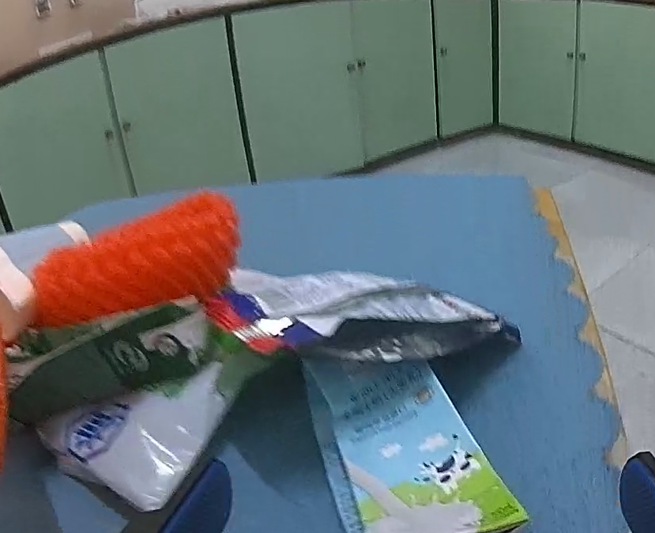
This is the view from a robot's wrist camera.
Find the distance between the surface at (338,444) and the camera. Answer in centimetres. Roughly 17.9 centimetres.
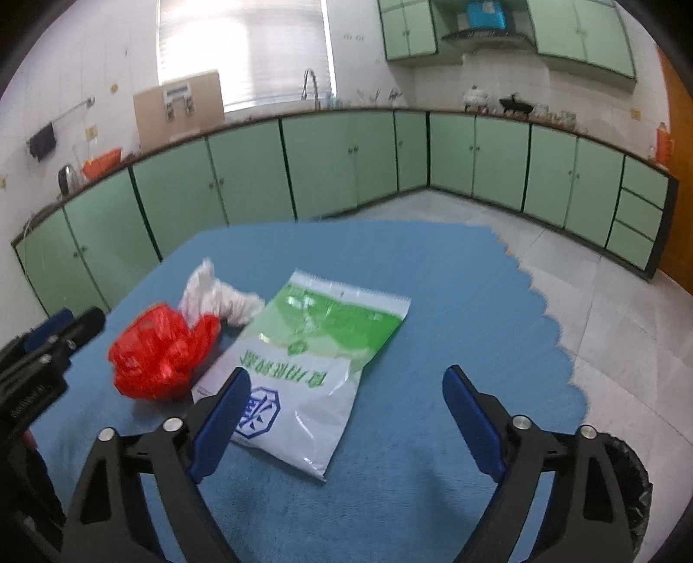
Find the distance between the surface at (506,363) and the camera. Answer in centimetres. Roughly 16.9 centimetres.
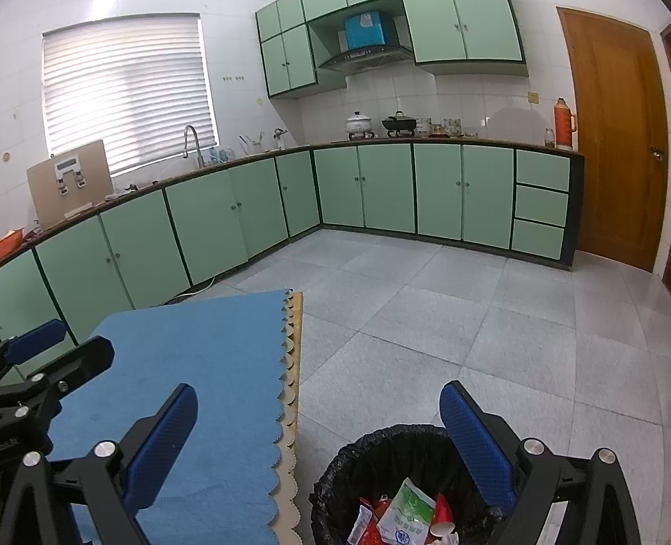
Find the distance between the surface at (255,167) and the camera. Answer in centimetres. Roughly 210.6 centimetres.
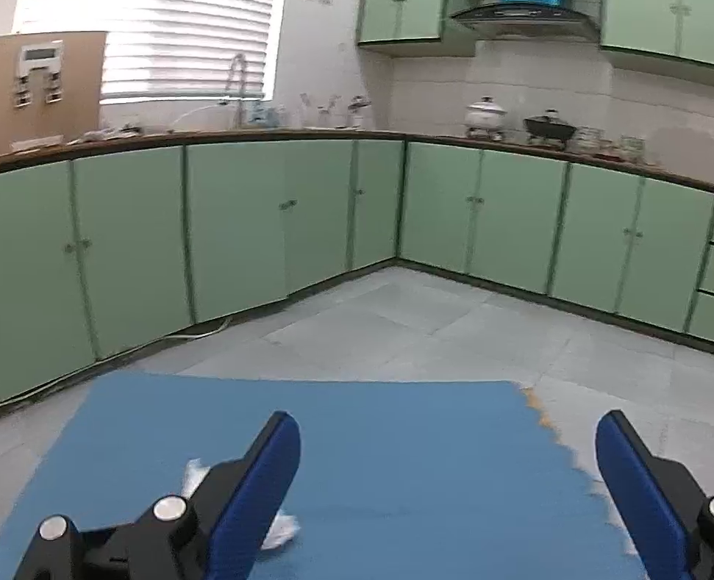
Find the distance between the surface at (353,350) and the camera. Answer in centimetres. Roughly 174.2 centimetres.
